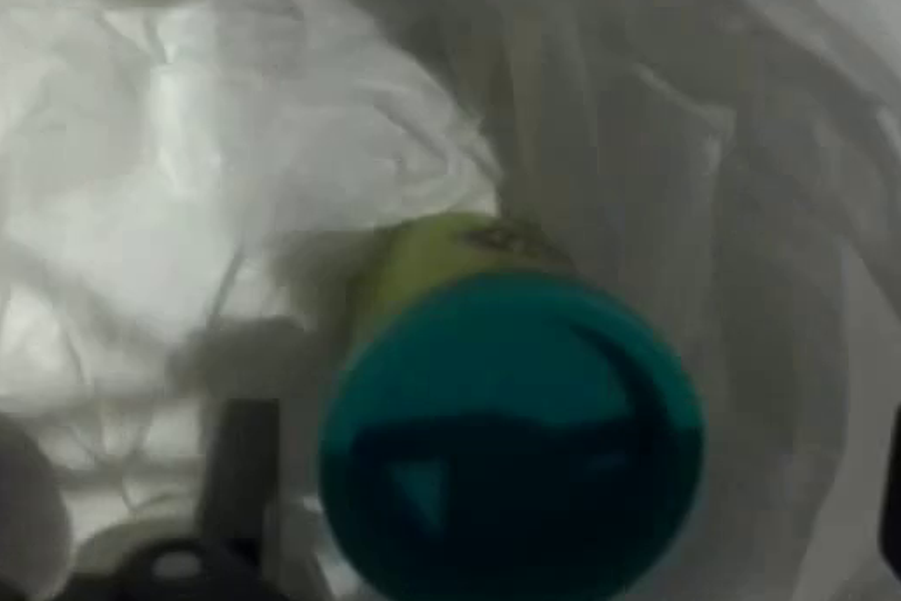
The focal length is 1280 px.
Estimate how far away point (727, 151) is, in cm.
19.0
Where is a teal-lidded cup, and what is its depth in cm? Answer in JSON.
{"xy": [512, 448], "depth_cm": 16.7}
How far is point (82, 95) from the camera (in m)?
0.194
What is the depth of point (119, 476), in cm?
21.9
